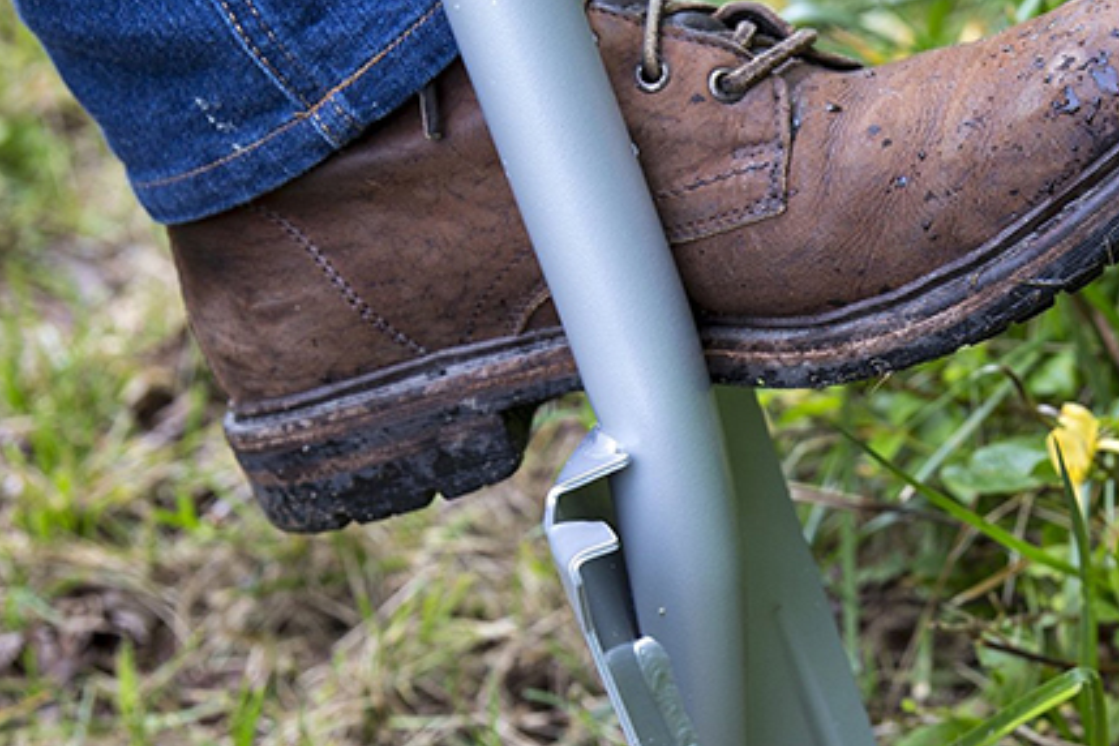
How long is the boot heel at its longest point? Answer in centimeters. No need to be exact. Tell me briefly. 8cm, roughly.
What is the distance between the camera and the brown leather boot? Answer in centimeters. No need to be exact. Tell me briefly. It's roughly 65cm from the lens.
How far is the boot heel from me, looking through this camera? Answer in centimeters. No need to be exact. Tell me briefly. 70cm or so.
